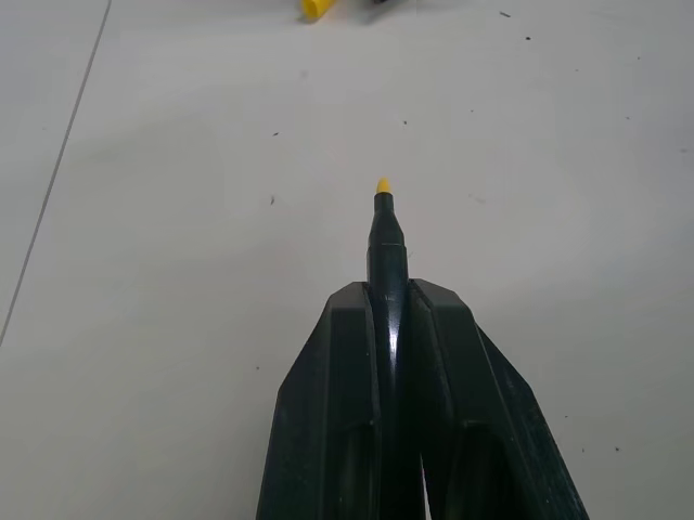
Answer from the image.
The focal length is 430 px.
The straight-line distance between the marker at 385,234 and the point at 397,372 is 3.1 cm.
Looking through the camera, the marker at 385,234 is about 9.5 cm away.
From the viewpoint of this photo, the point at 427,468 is 6.7 cm away.
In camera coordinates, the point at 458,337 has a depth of 6.8 cm.
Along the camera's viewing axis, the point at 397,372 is 7.7 cm out.
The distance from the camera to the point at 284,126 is 19.1 cm.
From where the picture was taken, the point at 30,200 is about 19.8 cm away.
